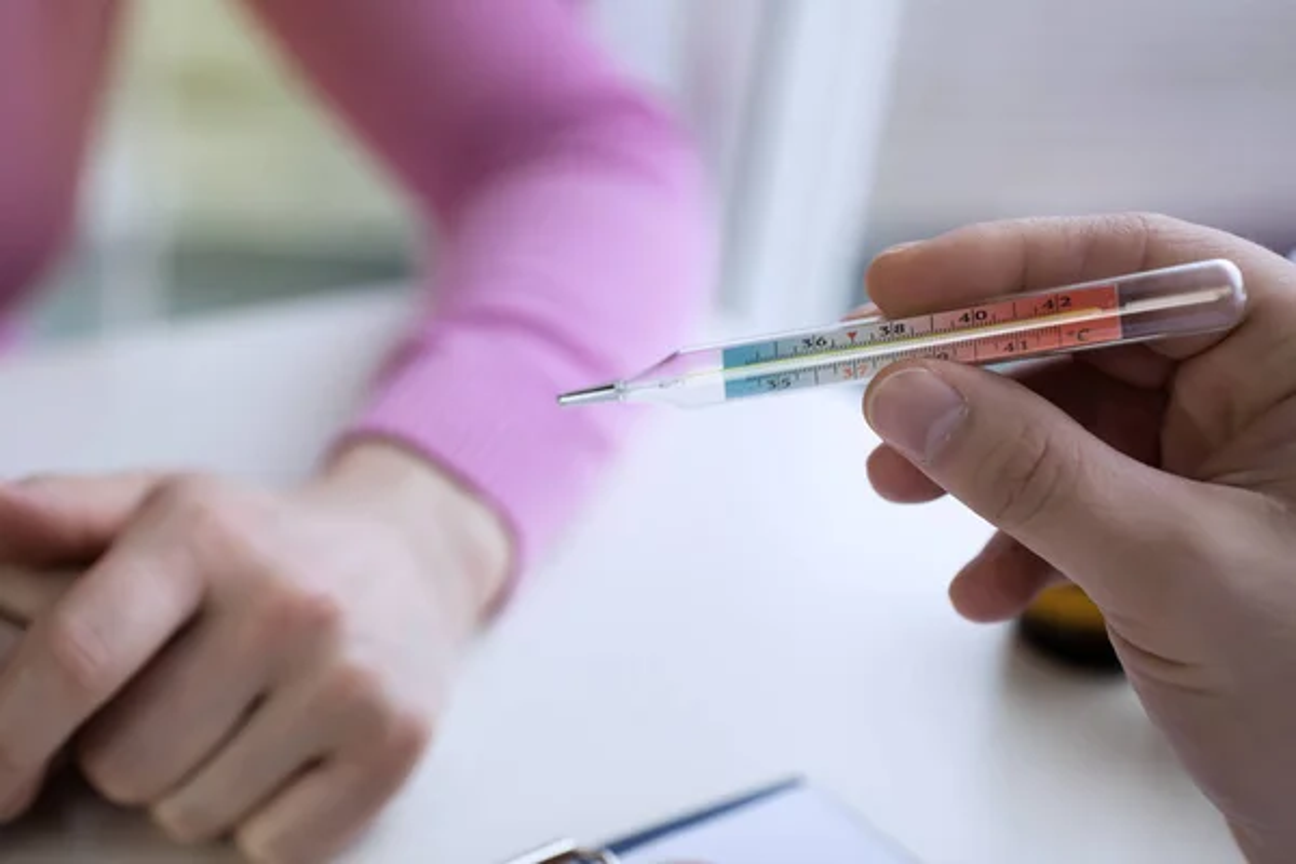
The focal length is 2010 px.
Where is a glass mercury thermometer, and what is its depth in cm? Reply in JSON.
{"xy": [947, 338], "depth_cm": 35.8}
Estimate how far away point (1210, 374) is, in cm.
37.5
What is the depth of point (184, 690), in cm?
39.1
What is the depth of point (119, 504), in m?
0.409
